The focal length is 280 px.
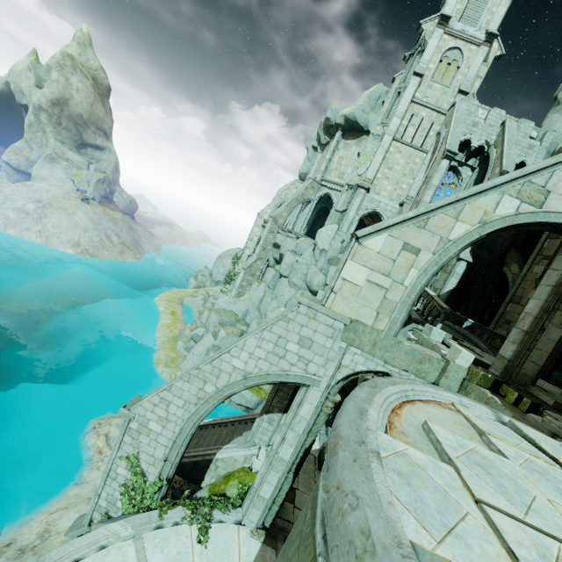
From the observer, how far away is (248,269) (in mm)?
32000

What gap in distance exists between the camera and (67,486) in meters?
12.8

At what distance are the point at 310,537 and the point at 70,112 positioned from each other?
2646 inches

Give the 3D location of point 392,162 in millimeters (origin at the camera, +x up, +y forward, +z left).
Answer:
(10917, 25781, -10192)

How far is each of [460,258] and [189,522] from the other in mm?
21355

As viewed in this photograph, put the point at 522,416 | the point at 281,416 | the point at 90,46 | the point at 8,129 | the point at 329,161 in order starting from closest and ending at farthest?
1. the point at 522,416
2. the point at 281,416
3. the point at 329,161
4. the point at 90,46
5. the point at 8,129

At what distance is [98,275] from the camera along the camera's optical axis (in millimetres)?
40062

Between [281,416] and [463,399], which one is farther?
[281,416]

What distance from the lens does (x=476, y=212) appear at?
24.5ft

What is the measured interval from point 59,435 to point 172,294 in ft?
83.8

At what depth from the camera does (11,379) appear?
20.9 metres

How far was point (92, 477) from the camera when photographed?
43.4ft

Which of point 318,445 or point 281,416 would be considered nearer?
point 281,416

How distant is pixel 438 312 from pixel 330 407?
722cm

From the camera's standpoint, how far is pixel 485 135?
23453 mm

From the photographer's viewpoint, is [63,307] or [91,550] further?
[63,307]

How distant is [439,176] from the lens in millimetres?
20188

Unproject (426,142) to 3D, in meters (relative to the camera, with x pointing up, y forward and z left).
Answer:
(12.44, 25.27, -13.07)

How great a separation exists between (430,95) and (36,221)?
162 feet

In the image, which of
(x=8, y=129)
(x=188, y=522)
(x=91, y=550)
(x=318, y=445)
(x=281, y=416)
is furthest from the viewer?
(x=8, y=129)

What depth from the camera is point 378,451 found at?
1.95 m

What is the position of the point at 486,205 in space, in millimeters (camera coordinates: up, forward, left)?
(2002, 7406, -5404)

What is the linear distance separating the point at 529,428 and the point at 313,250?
23872mm
